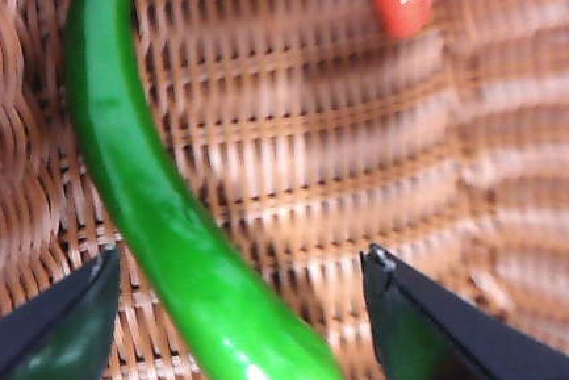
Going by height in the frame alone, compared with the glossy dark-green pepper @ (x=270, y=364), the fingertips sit higher.
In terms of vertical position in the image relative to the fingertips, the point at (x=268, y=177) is further up.
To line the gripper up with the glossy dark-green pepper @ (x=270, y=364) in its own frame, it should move 6mm to the right and 37mm down.
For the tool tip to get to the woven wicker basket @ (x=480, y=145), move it 77mm to the right, 2mm up and 81mm forward.
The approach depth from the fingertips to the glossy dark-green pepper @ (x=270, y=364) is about 21mm.
